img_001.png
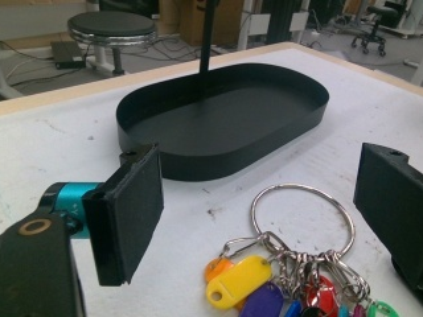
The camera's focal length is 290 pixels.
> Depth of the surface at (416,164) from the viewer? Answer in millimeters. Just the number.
320
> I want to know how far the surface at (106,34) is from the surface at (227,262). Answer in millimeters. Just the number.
1016
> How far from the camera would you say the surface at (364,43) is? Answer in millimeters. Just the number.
3109
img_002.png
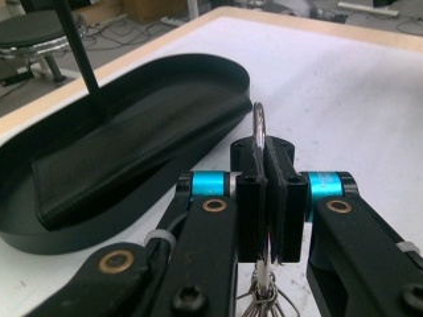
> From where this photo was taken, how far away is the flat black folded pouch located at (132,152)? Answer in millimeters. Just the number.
235
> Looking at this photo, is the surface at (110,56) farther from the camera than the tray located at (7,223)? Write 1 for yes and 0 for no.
1
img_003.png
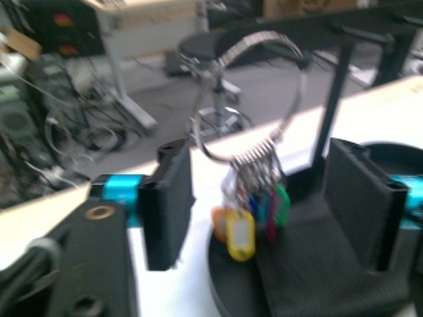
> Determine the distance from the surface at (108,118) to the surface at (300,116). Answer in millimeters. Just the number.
1425
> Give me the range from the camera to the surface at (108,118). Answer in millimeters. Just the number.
1679
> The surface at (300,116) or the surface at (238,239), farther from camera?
surface at (300,116)
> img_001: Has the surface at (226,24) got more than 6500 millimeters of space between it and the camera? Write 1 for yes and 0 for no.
0
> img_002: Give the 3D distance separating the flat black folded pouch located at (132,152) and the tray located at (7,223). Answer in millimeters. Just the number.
122
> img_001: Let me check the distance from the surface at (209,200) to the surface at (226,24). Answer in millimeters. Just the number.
2695
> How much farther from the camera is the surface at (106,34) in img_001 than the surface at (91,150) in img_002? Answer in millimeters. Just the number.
742
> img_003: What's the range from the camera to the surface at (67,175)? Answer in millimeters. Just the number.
1309
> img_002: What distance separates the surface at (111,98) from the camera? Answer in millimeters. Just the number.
357
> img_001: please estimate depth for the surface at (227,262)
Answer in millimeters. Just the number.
197
